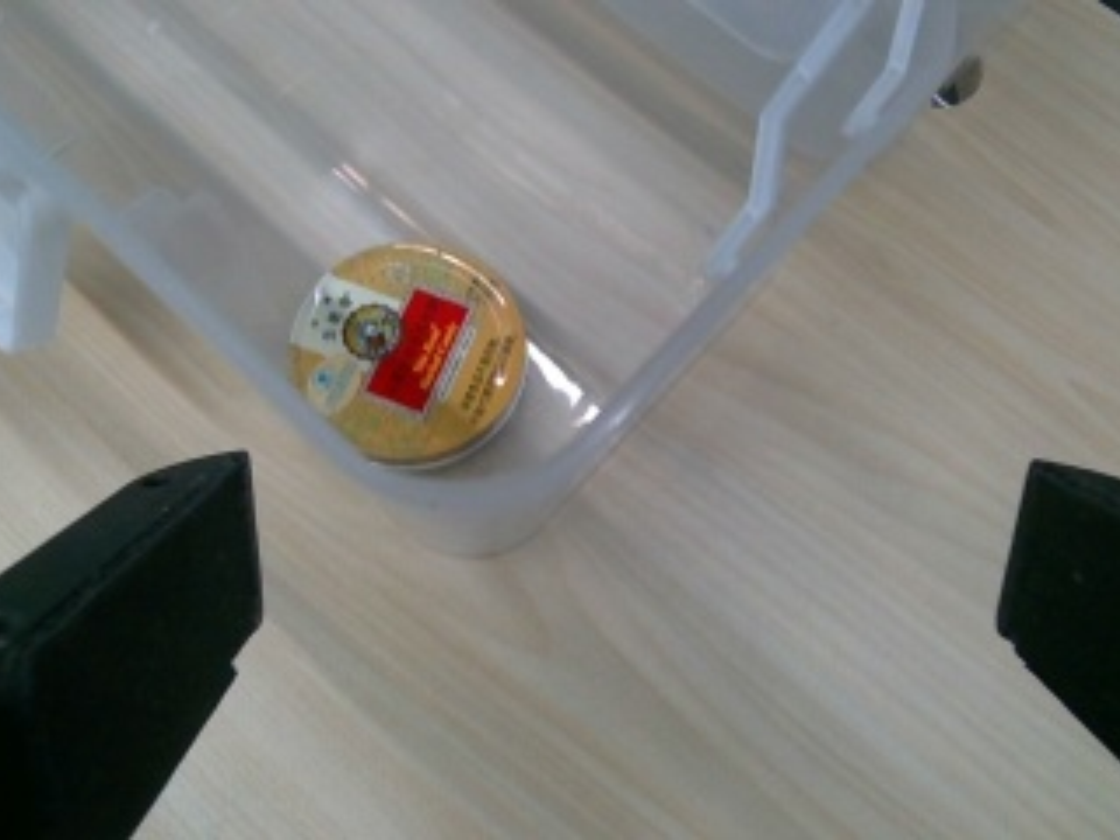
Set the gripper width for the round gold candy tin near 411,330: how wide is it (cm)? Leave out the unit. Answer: 7.3
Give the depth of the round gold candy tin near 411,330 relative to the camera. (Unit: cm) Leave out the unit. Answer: 23.5
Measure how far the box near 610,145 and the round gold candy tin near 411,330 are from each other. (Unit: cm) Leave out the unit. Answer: 11.2
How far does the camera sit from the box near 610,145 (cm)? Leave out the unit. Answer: 28.4
